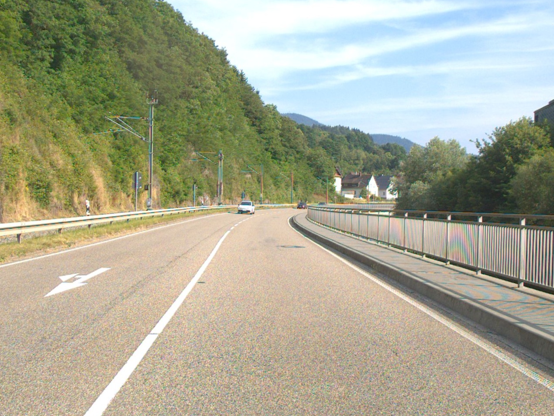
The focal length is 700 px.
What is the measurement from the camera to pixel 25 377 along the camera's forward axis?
238 inches

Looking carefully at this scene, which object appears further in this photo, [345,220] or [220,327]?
[345,220]

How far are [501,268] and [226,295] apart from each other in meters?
5.33

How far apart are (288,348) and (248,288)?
17.6ft

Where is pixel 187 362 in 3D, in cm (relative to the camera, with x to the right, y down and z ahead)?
(-86, 141, 674)

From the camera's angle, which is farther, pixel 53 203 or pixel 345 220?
pixel 53 203

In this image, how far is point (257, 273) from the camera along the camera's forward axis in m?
15.5

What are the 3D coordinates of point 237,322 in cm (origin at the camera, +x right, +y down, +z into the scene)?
(-49, 136, 882)

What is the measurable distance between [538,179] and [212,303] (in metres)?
62.5

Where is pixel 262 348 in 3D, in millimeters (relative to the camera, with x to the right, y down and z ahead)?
(-154, 1388, 7359)

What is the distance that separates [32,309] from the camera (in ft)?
31.8

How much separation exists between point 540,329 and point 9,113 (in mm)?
43516

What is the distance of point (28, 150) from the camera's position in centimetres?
4823

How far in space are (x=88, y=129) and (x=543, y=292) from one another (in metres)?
63.2

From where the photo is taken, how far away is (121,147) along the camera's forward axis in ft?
256

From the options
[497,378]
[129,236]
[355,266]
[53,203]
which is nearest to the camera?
[497,378]

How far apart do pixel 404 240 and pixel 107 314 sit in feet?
44.0

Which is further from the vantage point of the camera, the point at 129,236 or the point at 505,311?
the point at 129,236

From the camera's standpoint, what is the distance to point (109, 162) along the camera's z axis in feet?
235

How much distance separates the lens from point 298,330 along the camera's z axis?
8.50 m

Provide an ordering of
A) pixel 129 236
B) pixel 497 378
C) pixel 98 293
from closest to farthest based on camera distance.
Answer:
pixel 497 378 < pixel 98 293 < pixel 129 236

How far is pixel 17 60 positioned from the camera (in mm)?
57842

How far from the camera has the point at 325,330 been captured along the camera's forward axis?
8521 millimetres
